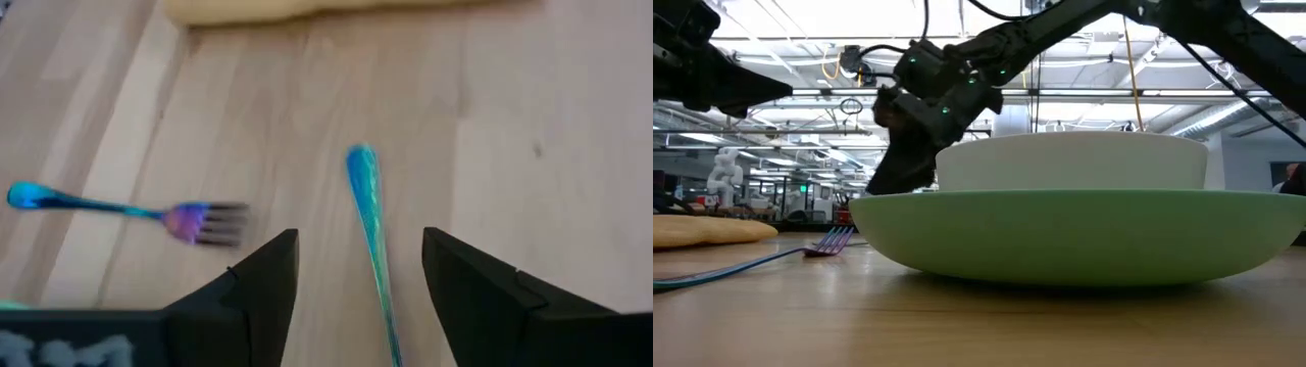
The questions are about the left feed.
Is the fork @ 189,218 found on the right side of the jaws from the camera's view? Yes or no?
No.
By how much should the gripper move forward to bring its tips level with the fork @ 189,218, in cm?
7.6 centimeters.
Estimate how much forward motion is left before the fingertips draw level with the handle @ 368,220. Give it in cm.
5.3 centimeters.
